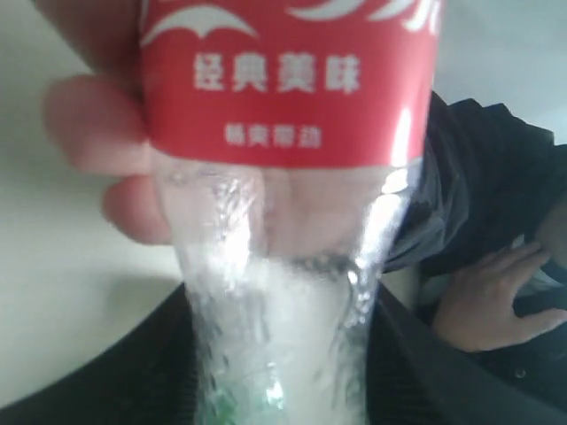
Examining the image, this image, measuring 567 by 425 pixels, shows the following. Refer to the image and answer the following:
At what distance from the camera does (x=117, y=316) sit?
21.2cm

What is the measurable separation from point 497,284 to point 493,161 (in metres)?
0.14

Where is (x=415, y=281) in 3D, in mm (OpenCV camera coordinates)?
(189, 126, 622)

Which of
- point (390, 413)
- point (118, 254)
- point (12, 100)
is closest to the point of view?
point (390, 413)

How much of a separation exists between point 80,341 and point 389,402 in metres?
0.17

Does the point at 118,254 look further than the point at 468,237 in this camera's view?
No

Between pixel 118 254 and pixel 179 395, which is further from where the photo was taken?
pixel 118 254

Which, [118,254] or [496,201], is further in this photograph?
[496,201]

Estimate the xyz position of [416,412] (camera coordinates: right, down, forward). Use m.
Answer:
(0.019, 0.030, 0.061)

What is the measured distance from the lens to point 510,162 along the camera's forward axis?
1.653ft

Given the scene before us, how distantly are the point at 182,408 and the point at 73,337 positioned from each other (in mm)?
155

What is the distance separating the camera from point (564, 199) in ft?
1.59

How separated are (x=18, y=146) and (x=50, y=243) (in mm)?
41

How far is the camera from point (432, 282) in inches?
24.67

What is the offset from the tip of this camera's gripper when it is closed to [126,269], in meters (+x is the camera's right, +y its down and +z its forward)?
(-0.078, 0.006, 0.096)

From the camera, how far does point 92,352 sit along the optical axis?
0.20 m

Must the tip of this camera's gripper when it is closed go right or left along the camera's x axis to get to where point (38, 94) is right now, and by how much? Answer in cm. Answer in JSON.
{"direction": "left", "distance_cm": 10.0}

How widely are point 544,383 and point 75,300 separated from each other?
1.912ft

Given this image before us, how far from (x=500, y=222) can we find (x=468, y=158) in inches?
4.18

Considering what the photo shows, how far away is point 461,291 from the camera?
0.55m

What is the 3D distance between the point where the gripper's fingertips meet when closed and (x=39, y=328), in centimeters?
12.1

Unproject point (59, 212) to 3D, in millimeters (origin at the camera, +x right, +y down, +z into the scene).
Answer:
(-94, 9, 187)

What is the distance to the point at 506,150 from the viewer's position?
497mm

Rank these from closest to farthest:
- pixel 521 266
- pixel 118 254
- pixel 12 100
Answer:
pixel 12 100
pixel 118 254
pixel 521 266

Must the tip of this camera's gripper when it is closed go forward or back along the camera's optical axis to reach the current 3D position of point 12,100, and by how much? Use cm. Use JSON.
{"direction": "forward", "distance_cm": 5.1}

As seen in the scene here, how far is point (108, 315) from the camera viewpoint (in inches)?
8.21

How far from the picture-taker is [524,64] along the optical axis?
592 millimetres
